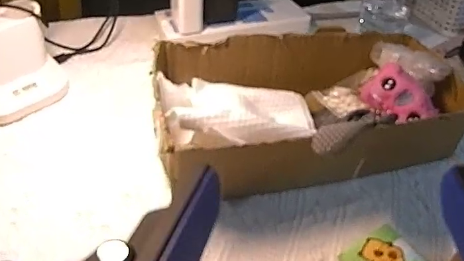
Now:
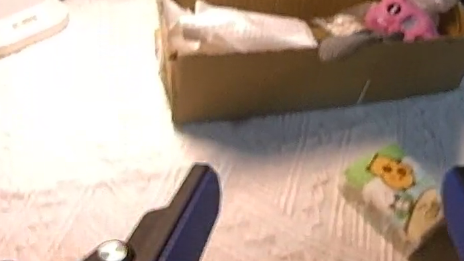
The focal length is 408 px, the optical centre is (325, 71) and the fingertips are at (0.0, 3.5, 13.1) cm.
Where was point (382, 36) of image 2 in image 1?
[376, 120]
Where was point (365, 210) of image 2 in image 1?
out of view
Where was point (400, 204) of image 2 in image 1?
out of view
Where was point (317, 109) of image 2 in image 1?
[313, 185]
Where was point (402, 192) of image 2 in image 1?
out of view
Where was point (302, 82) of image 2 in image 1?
[297, 167]
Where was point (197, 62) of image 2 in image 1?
[194, 154]
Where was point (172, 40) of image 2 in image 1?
[169, 126]
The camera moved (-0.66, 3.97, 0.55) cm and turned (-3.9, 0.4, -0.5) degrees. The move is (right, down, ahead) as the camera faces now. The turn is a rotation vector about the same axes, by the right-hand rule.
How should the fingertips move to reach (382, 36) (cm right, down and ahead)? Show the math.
Match in image 1: (376, 120)
Lens distortion: small
With the camera's turn undone = (376, 120) rotated by (3.9, -0.4, 0.5) degrees = (373, 92)
Parallax in y = 92 − 36 = 56 px
Pixels from centre = 92 − 71 = 21 px
Depth = (focal length × move down − pixels from centre × move ahead) / parallax = (408 × 3.97 − 21 × 0.55) / 56 = (1619.76 − 11.55) / 56 = 1608.21 / 56 = 28.7 cm
Right of the camera = (x − centre x) × depth / focal length = (382 − 325) × 28.7 / 408 = 4.0 cm
Down from the camera = (y − centre y) × depth / focal length = (36 − 71) × 28.7 / 408 = -2.5 cm
Offset = (right, down, depth) − fingertips = (4.0, -2.5, 28.7) − (0.0, 3.5, 13.1) = (4.0, -6.0, 15.6) cm
Between the fingers? no
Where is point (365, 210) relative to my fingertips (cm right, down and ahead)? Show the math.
Match in image 1: out of view, so can't triangulate
Depth by eye ≈ 23.3 cm
Right of the camera ≈ 2.4 cm
Down from the camera ≈ 8.3 cm
Offset = (right, down, depth) − fingertips = (2.4, 8.3, 23.3) − (0.0, 3.5, 13.1) = (2.4, 4.8, 10.2) cm
Between the fingers? no
